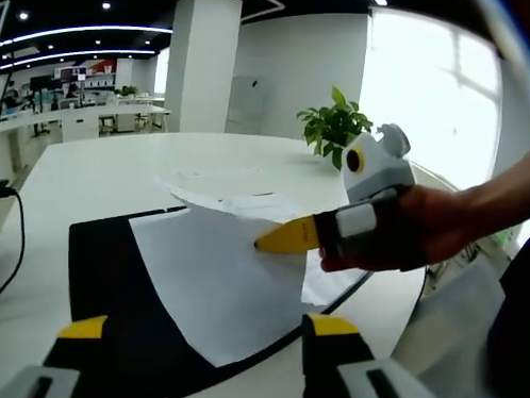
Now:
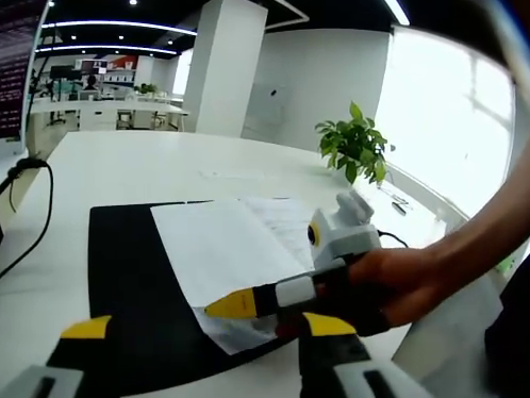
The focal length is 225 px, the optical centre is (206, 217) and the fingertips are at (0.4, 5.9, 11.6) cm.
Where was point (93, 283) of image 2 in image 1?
[74, 303]
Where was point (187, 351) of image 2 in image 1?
[175, 365]
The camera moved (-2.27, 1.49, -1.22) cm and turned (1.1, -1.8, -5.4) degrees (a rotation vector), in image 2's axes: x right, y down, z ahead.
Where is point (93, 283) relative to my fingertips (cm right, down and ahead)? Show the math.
In image 1: (74, 303)
Lens distortion: too large to triangulate
Depth ~ 23.8 cm
Right of the camera ~ -13.7 cm
Down from the camera ~ 8.0 cm
Offset = (right, down, depth) - fingertips = (-13.7, 8.0, 23.8) - (0.4, 5.9, 11.6) = (-14.1, 2.1, 12.2) cm
Is that point where the fingertips would close? no
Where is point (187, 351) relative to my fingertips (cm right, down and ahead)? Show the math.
In image 1: (175, 365)
Lens distortion: too large to triangulate
Depth ~ 19.2 cm
Right of the camera ~ -1.9 cm
Down from the camera ~ 13.2 cm
Offset = (right, down, depth) - fingertips = (-1.9, 13.2, 19.2) - (0.4, 5.9, 11.6) = (-2.3, 7.3, 7.6) cm
Is that point where the fingertips would close? no
